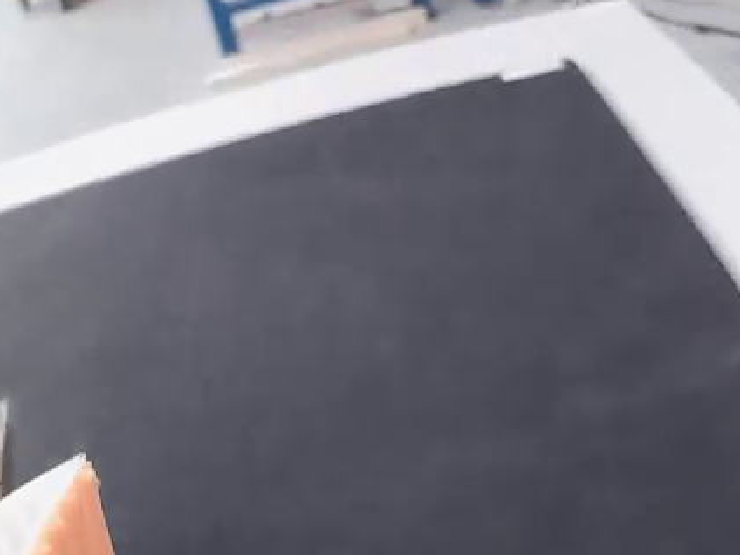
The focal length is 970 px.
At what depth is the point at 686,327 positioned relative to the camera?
58.7cm

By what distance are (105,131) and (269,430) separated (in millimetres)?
579

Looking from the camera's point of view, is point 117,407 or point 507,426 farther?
point 117,407

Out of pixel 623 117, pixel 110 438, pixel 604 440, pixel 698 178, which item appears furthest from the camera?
pixel 623 117

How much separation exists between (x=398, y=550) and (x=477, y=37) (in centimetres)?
67.2

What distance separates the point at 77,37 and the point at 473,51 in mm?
2977

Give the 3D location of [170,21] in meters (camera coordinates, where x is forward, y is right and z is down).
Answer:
(3.396, -0.760, -0.963)

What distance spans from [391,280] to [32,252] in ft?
1.26

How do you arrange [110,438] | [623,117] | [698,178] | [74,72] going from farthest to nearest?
[74,72], [623,117], [698,178], [110,438]

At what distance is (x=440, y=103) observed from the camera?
2.950ft

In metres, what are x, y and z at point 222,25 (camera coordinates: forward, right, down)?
(2.875, -0.471, -0.793)

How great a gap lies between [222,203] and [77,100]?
236.1 cm

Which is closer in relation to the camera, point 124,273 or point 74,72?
point 124,273

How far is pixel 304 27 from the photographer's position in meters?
2.97

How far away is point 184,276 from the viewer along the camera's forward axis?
0.77 m

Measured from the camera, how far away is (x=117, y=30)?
3.48m

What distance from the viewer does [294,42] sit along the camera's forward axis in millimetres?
2879

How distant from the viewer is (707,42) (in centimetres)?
256.0

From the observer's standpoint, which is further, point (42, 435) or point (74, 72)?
point (74, 72)

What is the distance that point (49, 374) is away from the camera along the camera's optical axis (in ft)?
2.32

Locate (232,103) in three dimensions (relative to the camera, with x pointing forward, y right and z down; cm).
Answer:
(102.0, -15.1, -19.0)

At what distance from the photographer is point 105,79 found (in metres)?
3.08

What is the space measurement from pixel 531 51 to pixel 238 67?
1985mm
